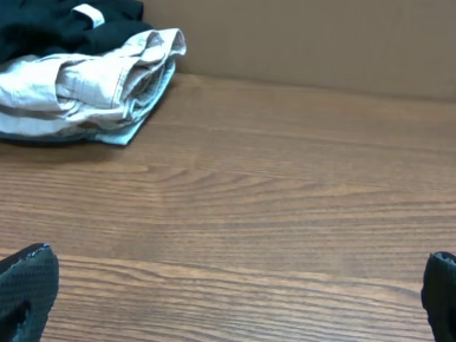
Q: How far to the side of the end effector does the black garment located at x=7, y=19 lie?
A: Estimate: 21.2 cm left.
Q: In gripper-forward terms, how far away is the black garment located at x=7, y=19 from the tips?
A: Close to 28.0 cm.
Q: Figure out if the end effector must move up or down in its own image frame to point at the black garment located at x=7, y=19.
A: Up in the wrist-cam view.
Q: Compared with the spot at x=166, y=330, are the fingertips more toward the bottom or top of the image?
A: The fingertips are closer to the top edge than the spot at x=166, y=330.
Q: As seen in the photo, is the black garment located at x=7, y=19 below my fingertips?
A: No.
